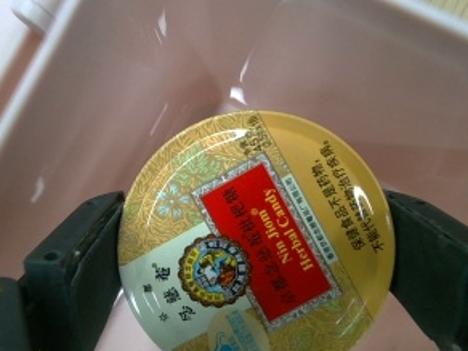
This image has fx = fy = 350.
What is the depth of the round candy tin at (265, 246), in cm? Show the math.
Physical size ≈ 6.7 cm
Edge pixels: (119, 246), (393, 246)
Size in pixels = 393 − 119 = 274 px
Distance = focal length × physical size ÷ size in pixels = 350 × 6.7 ÷ 274 = 8.6 cm
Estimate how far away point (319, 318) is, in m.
0.083
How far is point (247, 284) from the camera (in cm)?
8.4
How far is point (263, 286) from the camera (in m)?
0.083
